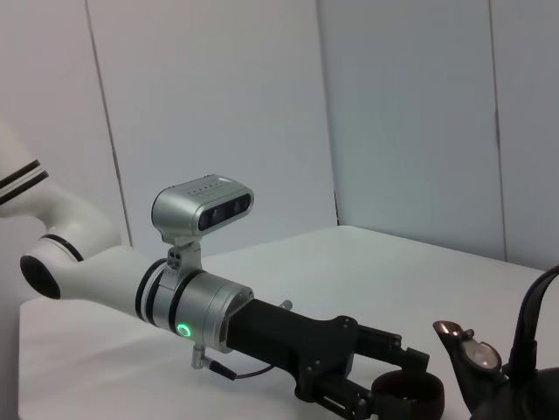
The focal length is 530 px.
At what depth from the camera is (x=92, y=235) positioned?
48.4 centimetres

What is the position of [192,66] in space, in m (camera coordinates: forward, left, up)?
(0.887, 0.155, 0.241)

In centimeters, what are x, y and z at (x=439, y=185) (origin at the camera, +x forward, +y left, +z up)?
(80.8, -23.5, 4.0)

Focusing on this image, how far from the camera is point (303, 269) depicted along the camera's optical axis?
790 mm

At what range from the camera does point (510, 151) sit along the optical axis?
27.03 inches

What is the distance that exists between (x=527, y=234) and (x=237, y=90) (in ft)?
1.714

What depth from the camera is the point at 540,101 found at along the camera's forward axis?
24.97 inches

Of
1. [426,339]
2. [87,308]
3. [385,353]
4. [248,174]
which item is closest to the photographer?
[385,353]

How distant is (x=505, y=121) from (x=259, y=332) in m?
0.461

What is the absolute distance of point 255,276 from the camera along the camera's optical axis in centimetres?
78.9

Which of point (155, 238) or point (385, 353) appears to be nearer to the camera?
point (385, 353)

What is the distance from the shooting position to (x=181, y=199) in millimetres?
412

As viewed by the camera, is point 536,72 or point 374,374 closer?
point 374,374

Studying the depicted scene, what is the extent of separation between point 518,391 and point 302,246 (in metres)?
0.687

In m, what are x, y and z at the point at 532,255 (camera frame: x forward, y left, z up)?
(0.691, -0.319, -0.056)

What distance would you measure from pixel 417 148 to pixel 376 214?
0.553 ft

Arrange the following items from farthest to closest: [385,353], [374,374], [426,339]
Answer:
[426,339], [374,374], [385,353]

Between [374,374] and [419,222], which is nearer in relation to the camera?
[374,374]

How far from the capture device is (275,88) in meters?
0.962

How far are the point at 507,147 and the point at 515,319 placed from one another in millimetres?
249

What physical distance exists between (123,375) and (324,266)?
1.189 feet

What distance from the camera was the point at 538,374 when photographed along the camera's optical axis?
0.258 m

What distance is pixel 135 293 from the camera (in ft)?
1.475
